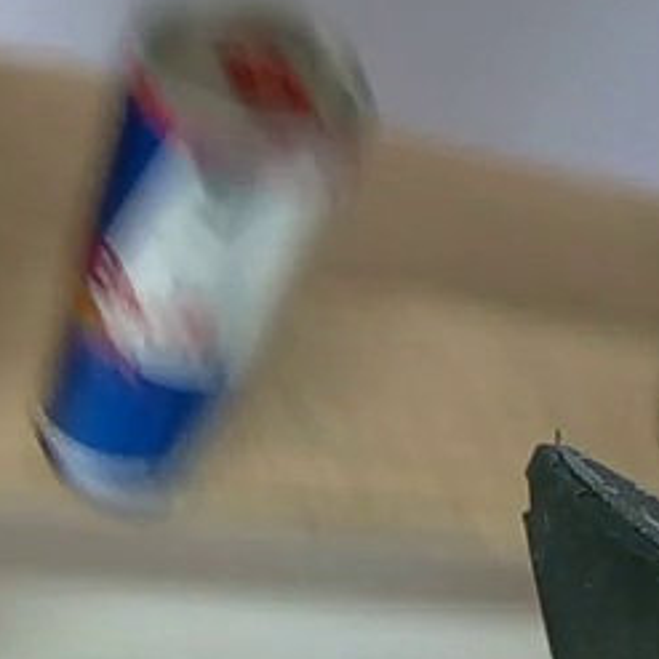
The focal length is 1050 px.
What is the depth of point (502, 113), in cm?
60.0
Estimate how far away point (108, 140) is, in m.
0.225
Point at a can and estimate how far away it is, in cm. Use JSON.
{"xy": [246, 105], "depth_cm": 21.1}
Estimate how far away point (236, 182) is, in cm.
22.0
